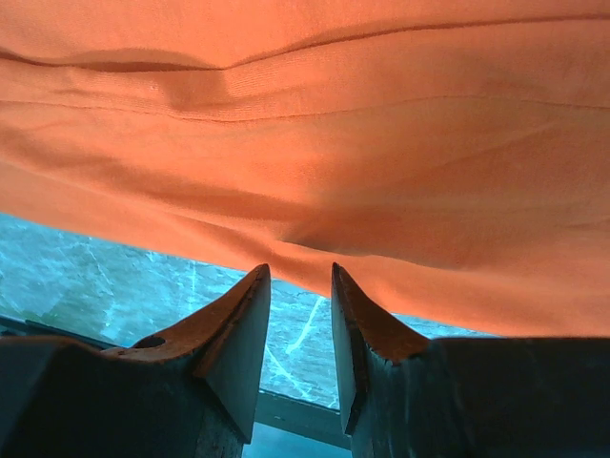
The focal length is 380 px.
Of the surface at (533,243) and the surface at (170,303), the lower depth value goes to the surface at (533,243).
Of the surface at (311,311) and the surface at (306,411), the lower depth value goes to the surface at (311,311).
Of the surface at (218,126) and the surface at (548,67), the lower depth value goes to the surface at (548,67).
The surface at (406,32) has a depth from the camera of 9.1 cm.
